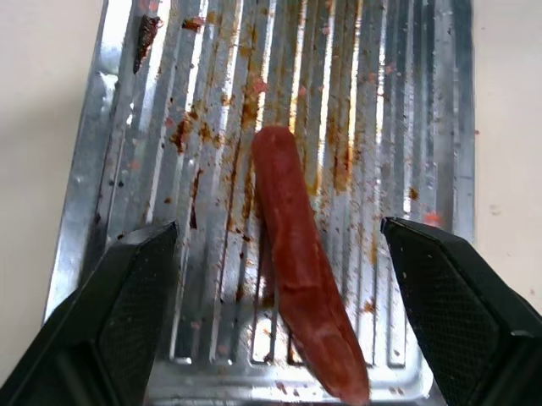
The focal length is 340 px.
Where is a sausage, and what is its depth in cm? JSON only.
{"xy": [311, 308], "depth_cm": 11.5}
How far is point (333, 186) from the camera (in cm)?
14.3
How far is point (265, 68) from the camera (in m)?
0.144
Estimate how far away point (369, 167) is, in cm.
14.8
